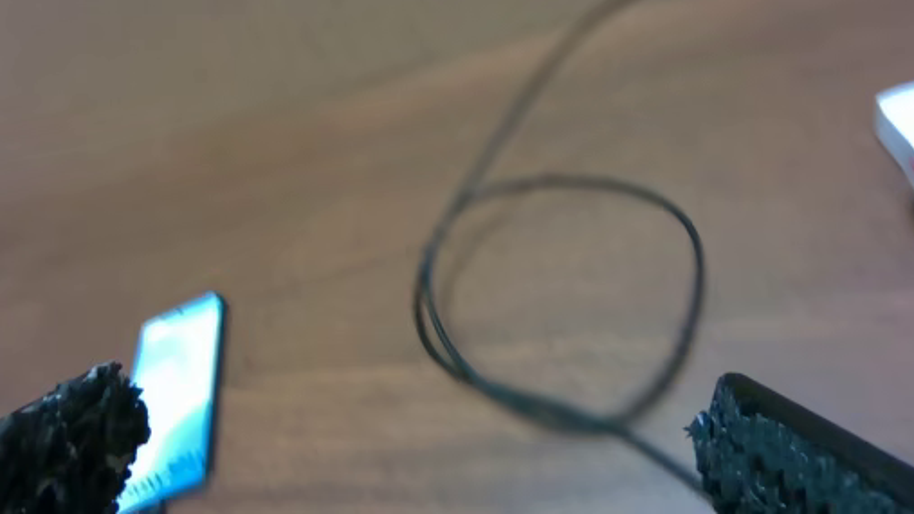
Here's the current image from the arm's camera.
Does the phone appear on the left or right relative to the tool tip?
left

If the gripper moves 50 centimeters in the direction it points, is it still short of the phone, or not?
no

